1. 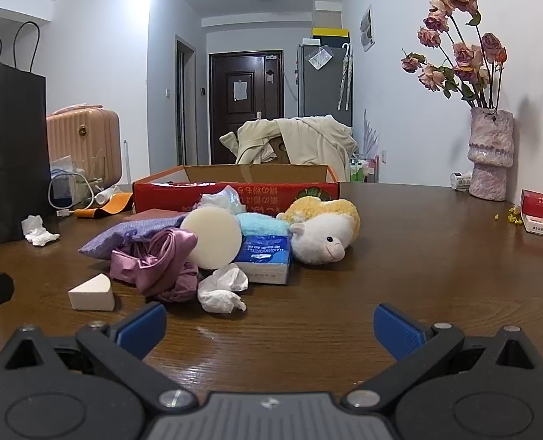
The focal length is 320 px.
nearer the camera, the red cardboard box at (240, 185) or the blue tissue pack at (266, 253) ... the blue tissue pack
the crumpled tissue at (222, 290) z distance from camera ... 0.272 meters
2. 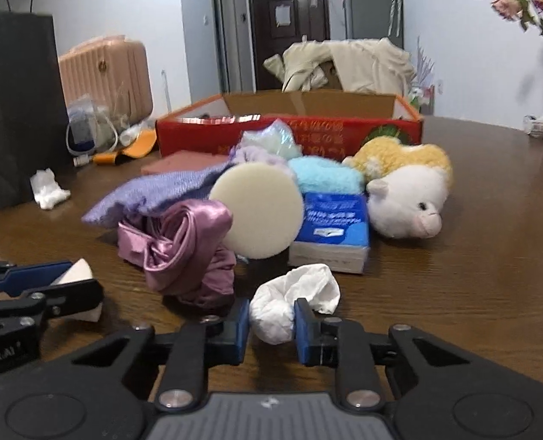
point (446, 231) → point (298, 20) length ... 4.717 meters
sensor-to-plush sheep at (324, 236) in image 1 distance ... 0.336 meters
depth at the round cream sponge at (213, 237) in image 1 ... 0.285 meters
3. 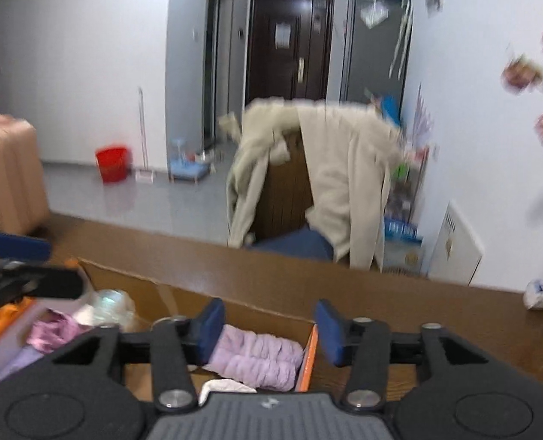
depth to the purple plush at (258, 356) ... 0.301 meters
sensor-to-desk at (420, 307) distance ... 0.432 meters
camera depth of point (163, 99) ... 2.434 meters
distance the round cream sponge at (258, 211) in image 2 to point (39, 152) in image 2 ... 0.469 meters
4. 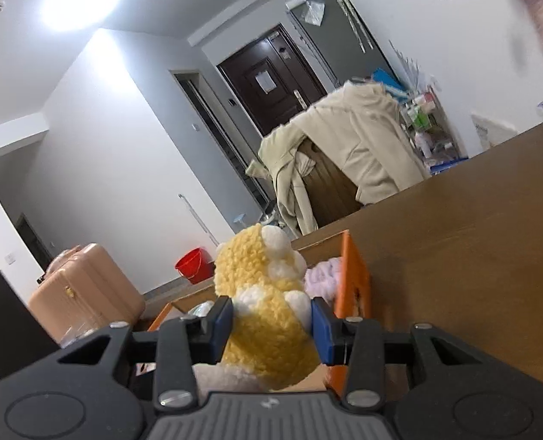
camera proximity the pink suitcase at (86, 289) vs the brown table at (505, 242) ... the brown table
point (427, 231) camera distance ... 0.387 meters
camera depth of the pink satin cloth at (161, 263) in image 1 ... 0.240 meters
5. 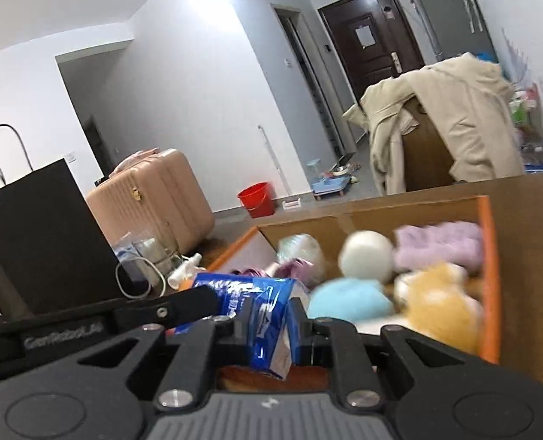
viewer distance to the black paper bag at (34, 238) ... 0.424 meters
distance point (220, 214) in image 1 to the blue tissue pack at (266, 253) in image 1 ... 0.061 meters
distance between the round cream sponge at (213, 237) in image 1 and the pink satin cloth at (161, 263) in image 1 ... 0.060 meters
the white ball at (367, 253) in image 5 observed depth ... 0.328 meters
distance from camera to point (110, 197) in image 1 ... 0.670 meters
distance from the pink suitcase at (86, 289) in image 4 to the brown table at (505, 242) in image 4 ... 0.754 meters
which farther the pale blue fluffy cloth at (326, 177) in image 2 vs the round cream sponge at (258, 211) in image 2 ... the pale blue fluffy cloth
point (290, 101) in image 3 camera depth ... 4.279 meters
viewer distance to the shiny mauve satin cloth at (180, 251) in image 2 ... 0.152 meters
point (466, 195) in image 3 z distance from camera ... 1.059 meters
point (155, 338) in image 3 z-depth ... 0.084 meters
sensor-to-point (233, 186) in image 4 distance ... 3.353 meters
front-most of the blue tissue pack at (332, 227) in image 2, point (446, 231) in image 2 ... the blue tissue pack at (332, 227) in image 2
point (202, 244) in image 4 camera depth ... 3.097 meters
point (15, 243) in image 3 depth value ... 0.169 meters
